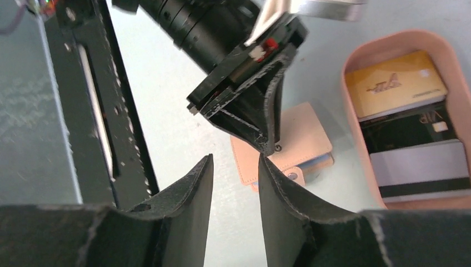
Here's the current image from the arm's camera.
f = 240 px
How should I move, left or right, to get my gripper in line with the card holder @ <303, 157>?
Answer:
right
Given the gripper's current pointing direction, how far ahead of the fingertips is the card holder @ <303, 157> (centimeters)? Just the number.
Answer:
6.2
